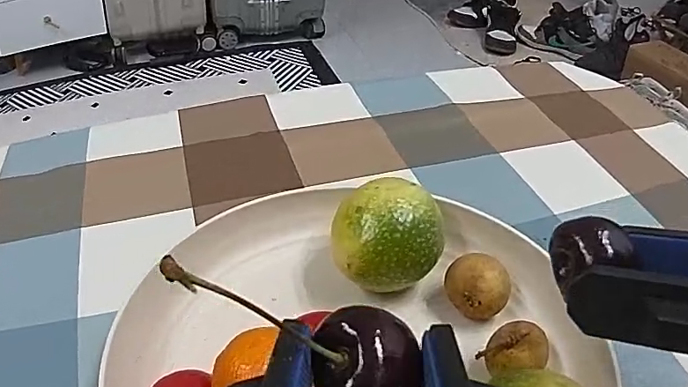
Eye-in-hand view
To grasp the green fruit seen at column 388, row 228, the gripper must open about 7 centimetres.
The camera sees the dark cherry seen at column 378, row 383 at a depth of 13 centimetres.
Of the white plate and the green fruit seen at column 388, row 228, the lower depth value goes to the green fruit.
